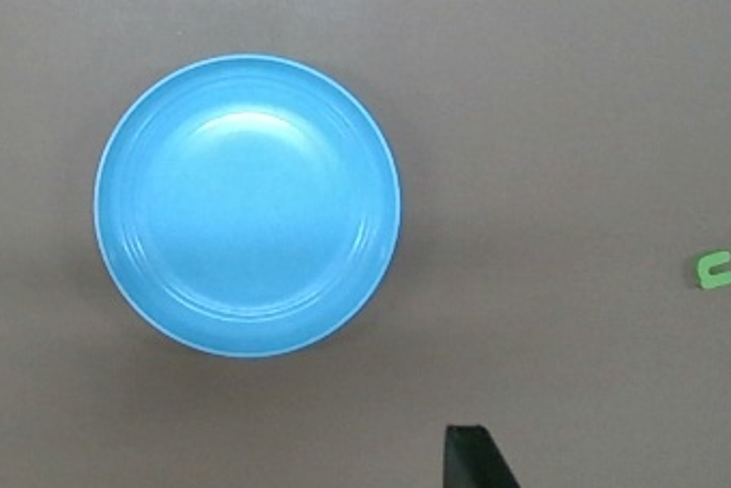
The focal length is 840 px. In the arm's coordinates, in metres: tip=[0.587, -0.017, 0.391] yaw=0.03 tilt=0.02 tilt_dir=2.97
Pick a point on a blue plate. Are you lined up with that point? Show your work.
Blue plate: at (244, 185)
Going straight down, the gripper lands at: (248, 173)
Error right in the image ≈ -0.003 m
Error up in the image ≈ -0.009 m
Image right, in the arm's axes = (cos(yaw), sin(yaw)) = (cos(0.03), sin(0.03)) = (1.000, 0.030)
Image up, in the arm's axes = (-sin(yaw), cos(yaw)) = (-0.030, 1.000)
Move = error right · image right + error up · image up = -0.003 · (1.000, 0.030) + (-0.009) · (-0.030, 1.000) = (-0.003, -0.009) m
Target = tip + move = (0.587, -0.017) + (-0.003, -0.009) = (0.584, -0.026) m
Distance to move = √((-0.003)² + (-0.009)²) = 0.009 m
Lined up (within 0.02 m)? 0.009 < 0.02, so yes
